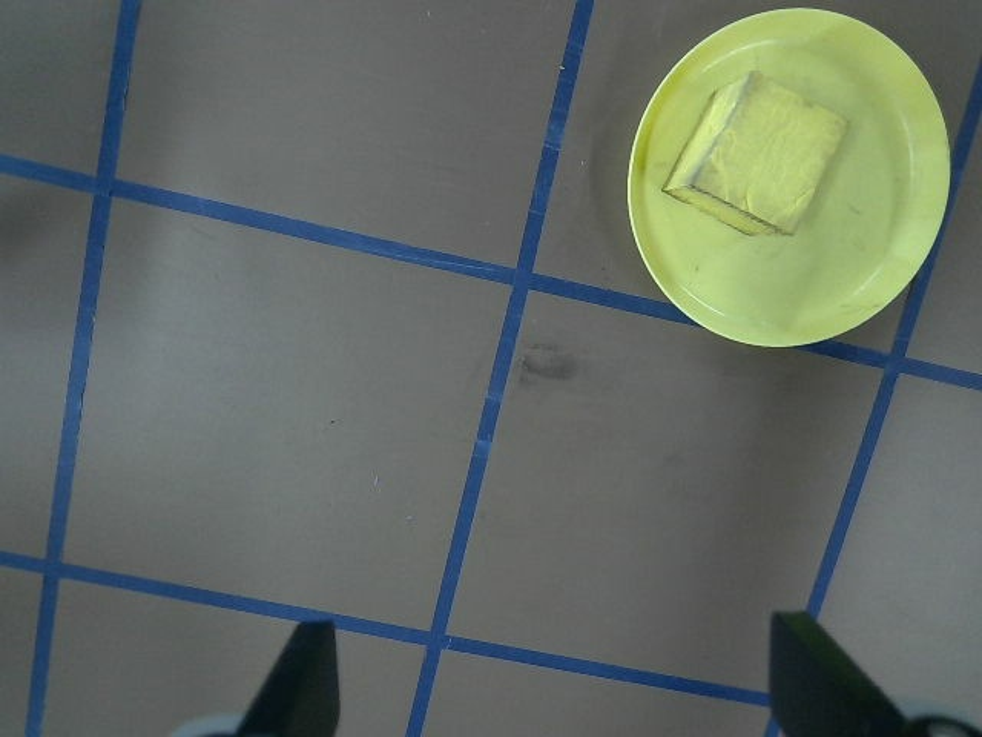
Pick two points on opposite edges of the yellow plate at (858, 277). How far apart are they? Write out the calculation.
True size ≈ 18.3 cm
Edge pixels: (628, 177), (949, 177)
Size in the image = 949 - 628 = 321 px
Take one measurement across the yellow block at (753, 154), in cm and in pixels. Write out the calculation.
True size ≈ 7.4 cm
Edge pixels: (696, 124), (817, 188)
Size in the image = sqrt((817 - 696)^2 + (188 - 124)^2) = 137 px
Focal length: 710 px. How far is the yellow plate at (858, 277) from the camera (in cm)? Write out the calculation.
Depth = focal length * true size / size in the image = 710 * 18.3 / 321 = 40.5 cm
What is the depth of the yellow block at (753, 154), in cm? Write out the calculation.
Depth = focal length * true size / size in the image = 710 * 7.4 / 137 = 38.4 cm
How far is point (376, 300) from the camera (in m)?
0.418
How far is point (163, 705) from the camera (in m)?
0.460
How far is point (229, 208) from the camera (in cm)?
40.5
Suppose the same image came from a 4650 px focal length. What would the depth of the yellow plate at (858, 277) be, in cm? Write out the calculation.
Depth = focal length * true size / size in the image = 4650 * 18.3 / 321 = 265.1 cm
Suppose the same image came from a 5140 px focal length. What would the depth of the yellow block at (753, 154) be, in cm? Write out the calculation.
Depth = focal length * true size / size in the image = 5140 * 7.4 / 137 = 277.6 cm
